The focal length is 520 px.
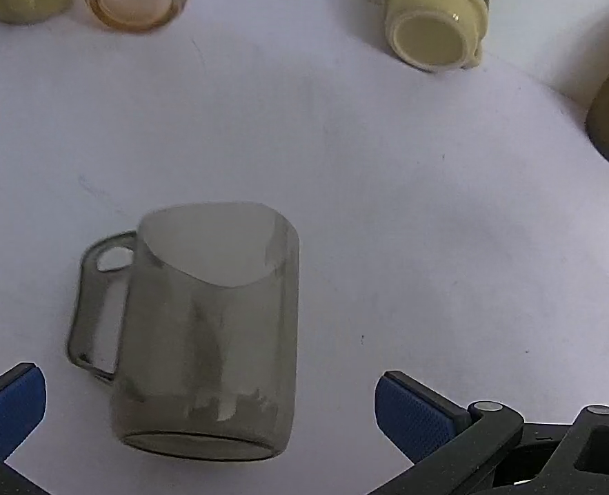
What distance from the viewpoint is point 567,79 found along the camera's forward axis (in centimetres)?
45.0

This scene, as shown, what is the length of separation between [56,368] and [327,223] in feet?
0.518

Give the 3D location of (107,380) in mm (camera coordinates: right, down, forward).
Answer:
(-83, 57, 205)

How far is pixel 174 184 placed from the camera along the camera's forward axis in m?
0.267

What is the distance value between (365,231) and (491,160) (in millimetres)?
134

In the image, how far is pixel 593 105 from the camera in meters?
0.423

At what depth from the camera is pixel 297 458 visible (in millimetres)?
212

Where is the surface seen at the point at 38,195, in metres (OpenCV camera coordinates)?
(-0.135, -0.027, 0.240)

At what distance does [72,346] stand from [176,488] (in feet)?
0.251

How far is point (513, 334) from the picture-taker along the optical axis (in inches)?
11.00

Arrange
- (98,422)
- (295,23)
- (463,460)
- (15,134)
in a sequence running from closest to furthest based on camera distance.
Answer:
(463,460) < (98,422) < (15,134) < (295,23)

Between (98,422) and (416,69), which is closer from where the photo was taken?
(98,422)

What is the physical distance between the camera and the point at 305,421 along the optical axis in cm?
22.1

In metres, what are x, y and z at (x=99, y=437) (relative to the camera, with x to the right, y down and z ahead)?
(-0.082, 0.079, 0.192)

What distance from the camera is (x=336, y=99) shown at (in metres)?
0.341

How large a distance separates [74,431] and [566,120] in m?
0.460

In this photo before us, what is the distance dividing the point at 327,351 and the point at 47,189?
164 millimetres

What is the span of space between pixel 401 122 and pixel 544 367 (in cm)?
18.5

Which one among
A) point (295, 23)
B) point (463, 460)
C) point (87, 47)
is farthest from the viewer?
point (295, 23)

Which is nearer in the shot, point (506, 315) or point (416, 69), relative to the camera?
point (506, 315)

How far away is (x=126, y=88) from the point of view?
0.968ft

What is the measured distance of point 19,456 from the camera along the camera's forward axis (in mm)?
176

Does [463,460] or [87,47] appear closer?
[463,460]
